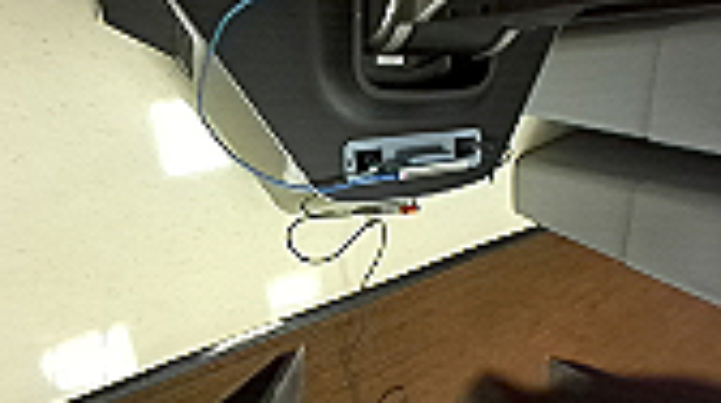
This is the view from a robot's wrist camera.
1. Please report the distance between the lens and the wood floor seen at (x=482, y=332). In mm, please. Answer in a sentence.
The depth is 1347 mm.
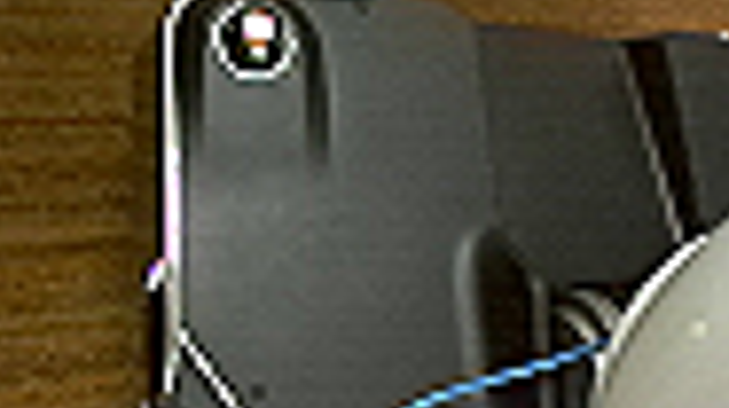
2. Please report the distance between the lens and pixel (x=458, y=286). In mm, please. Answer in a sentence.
The depth is 478 mm.
